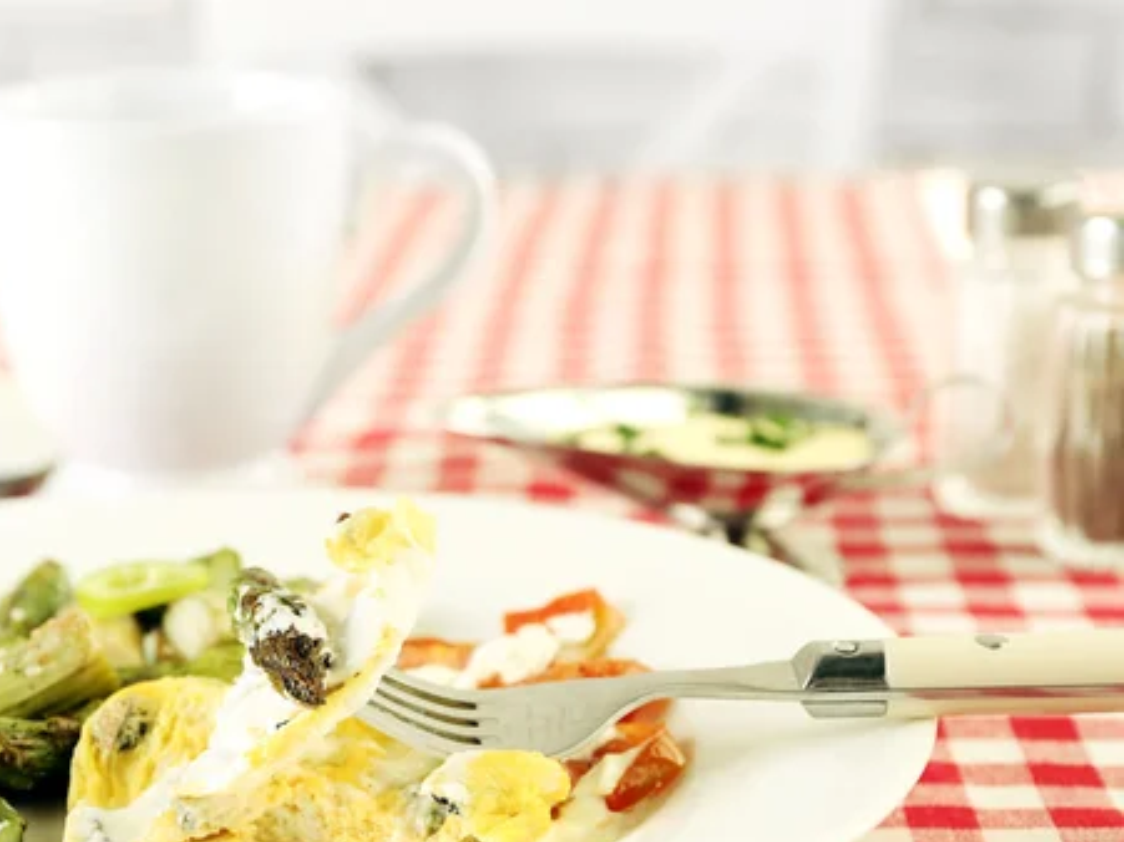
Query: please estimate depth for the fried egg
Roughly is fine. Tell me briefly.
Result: The distance from the camera to the fried egg is 55 centimetres.
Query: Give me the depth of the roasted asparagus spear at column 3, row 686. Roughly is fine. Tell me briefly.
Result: From the lens, the roasted asparagus spear at column 3, row 686 is about 58 centimetres away.
